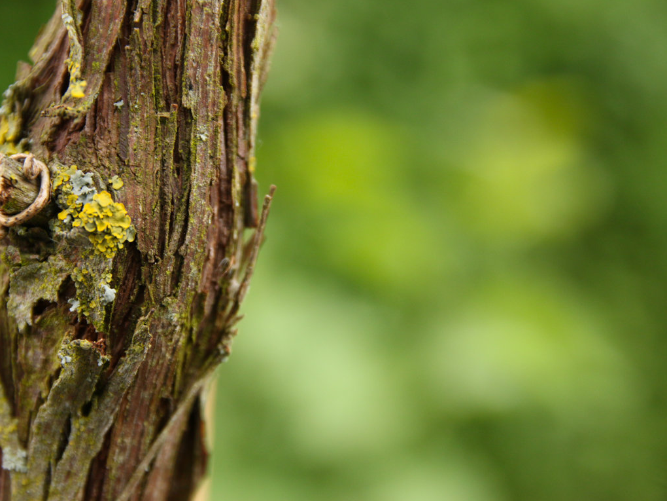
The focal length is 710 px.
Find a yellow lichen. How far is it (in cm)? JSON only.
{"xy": [93, 210], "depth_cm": 13.7}
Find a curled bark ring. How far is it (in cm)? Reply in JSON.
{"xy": [34, 207], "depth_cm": 13.7}
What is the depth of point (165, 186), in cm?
14.6
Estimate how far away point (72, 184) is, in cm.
14.0
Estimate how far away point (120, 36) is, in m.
0.144
